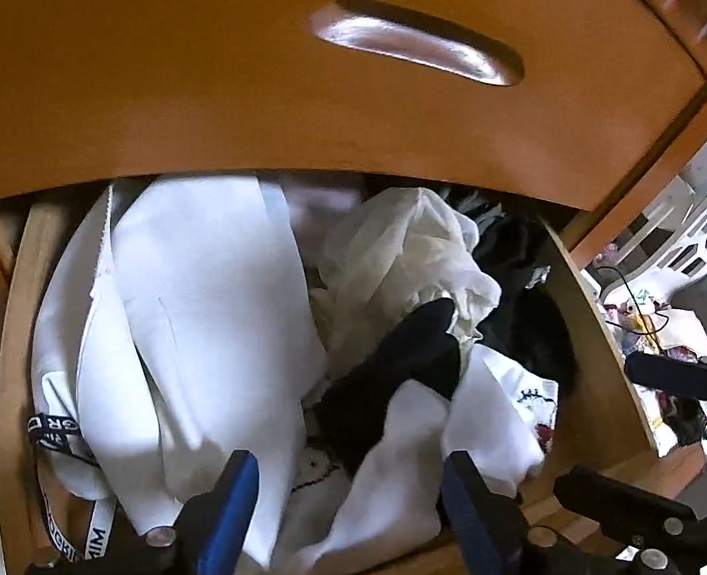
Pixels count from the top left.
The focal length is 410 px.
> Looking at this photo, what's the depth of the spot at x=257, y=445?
The depth is 14.0 cm.
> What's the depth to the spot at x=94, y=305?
Roughly 11.5 cm from the viewpoint.
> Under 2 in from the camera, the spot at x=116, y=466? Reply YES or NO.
NO.
